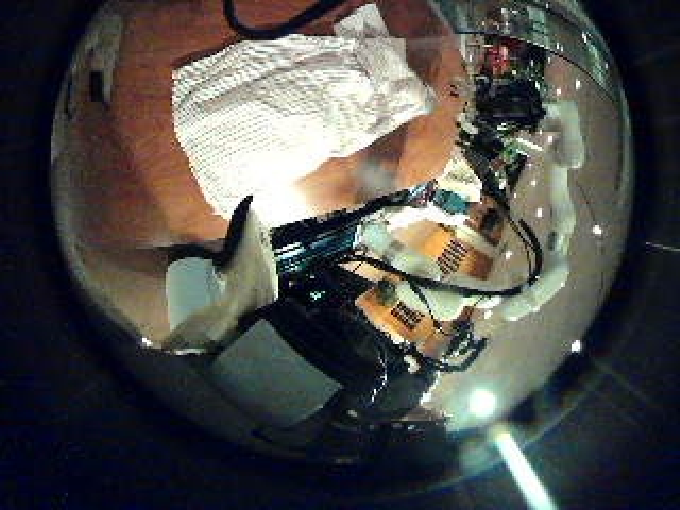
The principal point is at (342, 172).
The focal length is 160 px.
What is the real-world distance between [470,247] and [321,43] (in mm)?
7191

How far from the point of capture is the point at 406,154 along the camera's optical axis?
0.464 m

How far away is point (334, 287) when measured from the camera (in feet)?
1.417

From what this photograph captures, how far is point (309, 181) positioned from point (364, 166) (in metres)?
0.139

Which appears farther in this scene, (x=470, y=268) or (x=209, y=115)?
(x=470, y=268)

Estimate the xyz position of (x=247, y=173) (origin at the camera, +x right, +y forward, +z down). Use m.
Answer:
(-0.122, 0.188, 0.001)

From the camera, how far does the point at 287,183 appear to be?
0.846 ft

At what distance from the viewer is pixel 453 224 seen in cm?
115.2

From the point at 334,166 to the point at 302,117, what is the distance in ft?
0.447

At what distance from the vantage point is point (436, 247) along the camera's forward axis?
16.227 feet

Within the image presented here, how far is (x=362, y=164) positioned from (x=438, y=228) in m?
6.483

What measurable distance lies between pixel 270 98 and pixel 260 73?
0.043 m

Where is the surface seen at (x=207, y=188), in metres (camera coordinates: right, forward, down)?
(-0.170, 0.163, 0.020)

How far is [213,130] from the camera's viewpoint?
0.470 ft

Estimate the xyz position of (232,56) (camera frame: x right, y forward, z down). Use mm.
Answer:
(-126, 133, -132)

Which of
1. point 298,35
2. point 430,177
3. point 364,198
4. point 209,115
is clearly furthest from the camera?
point 430,177

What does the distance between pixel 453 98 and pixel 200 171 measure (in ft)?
2.648

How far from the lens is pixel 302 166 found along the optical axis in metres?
0.233

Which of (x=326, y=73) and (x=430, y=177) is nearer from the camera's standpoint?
(x=326, y=73)

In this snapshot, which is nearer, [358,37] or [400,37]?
[358,37]

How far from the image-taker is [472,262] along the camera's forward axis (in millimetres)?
4263

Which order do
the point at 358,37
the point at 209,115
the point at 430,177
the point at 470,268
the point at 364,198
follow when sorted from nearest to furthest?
1. the point at 209,115
2. the point at 358,37
3. the point at 364,198
4. the point at 430,177
5. the point at 470,268

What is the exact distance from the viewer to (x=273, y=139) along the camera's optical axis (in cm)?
18.5
